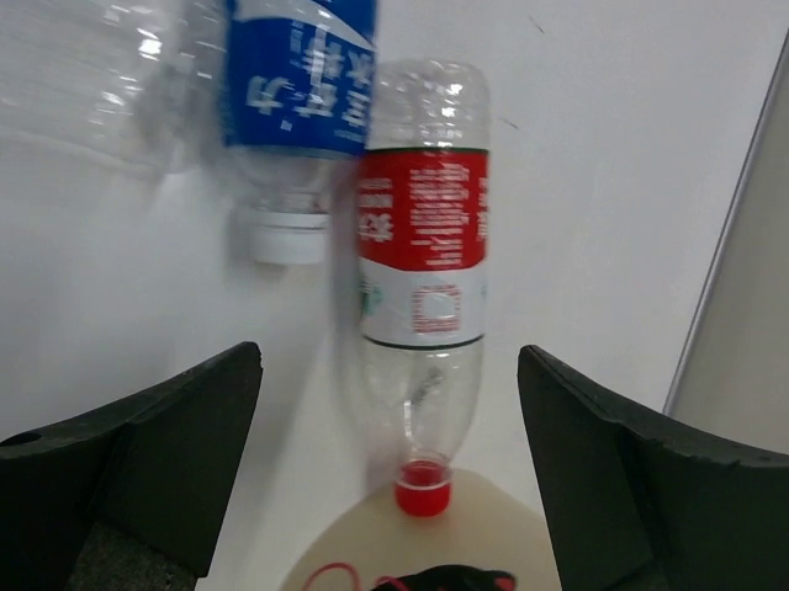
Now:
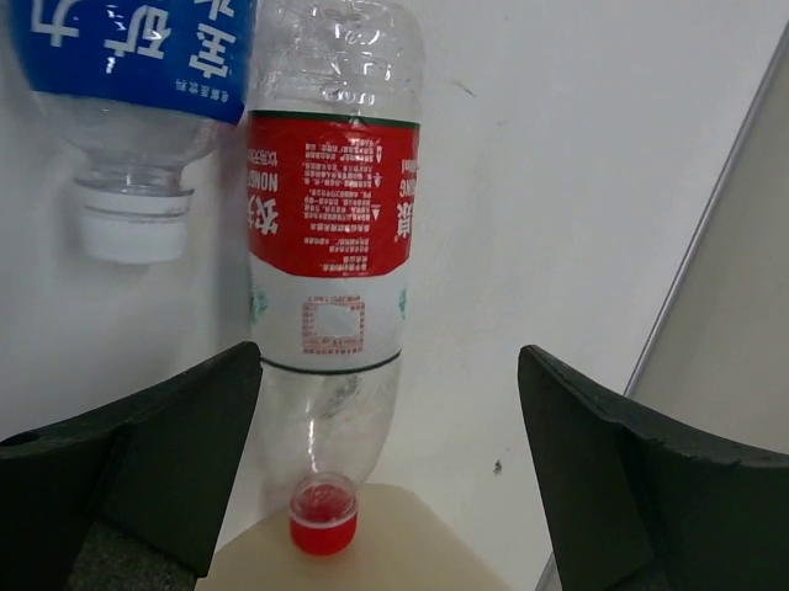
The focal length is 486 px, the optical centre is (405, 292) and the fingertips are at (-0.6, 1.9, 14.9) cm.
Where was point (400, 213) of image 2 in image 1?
[479, 219]
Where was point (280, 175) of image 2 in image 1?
[391, 195]
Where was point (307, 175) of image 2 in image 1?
[412, 193]
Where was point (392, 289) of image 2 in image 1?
[478, 280]
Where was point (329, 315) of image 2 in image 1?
[433, 301]
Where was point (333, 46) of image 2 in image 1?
[427, 98]
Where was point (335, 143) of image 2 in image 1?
[433, 168]
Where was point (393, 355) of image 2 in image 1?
[481, 334]
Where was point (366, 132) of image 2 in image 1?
[455, 158]
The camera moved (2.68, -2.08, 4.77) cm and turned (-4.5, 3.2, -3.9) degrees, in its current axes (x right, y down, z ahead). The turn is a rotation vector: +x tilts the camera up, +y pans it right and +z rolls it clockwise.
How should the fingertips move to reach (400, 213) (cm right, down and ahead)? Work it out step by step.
Same point in image 1: (479, 219)
Lens distortion: small
With the camera's turn undone = (479, 219) rotated by (4.5, -3.2, 3.9) degrees = (458, 184)
Parallax in x = 458 - 400 = 58 px
Pixels from centre = 458 - 405 = 53 px
Depth = (focal length * move right - pixels from centre * move ahead) / parallax = (486 * 2.68 - 53 * 4.77) / 58 = (1302.48 - 252.81) / 58 = 1049.67 / 58 = 18.1 cm
Right of the camera = (x - centre x) * depth / focal length = (400 - 405) * 18.1 / 486 = -0.2 cm
Down from the camera = (y - centre y) * depth / focal length = (213 - 292) * 18.1 / 486 = -2.9 cm
Offset = (right, down, depth) - fingertips = (-0.2, -2.9, 18.1) - (-0.6, 1.9, 14.9) = (0.4, -4.8, 3.2) cm
Is that point where the fingertips would close? no
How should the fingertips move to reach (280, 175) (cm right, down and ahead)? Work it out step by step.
Same point in image 1: (391, 195)
Lens distortion: small
With the camera's turn undone = (391, 195) rotated by (4.5, -3.2, 3.9) degrees = (371, 153)
Parallax in x = 371 - 280 = 91 px
Pixels from centre = 371 - 405 = -34 px
Depth = (focal length * move right - pixels from centre * move ahead) / parallax = (486 * 2.68 - (-34) * 4.77) / 91 = (1302.48 - (-162.18)) / 91 = 1464.66 / 91 = 16.1 cm
Right of the camera = (x - centre x) * depth / focal length = (280 - 405) * 16.1 / 486 = -4.1 cm
Down from the camera = (y - centre y) * depth / focal length = (175 - 292) * 16.1 / 486 = -3.9 cm
Offset = (right, down, depth) - fingertips = (-4.1, -3.9, 16.1) - (-0.6, 1.9, 14.9) = (-3.5, -5.8, 1.2) cm
Is that point where the fingertips would close? no
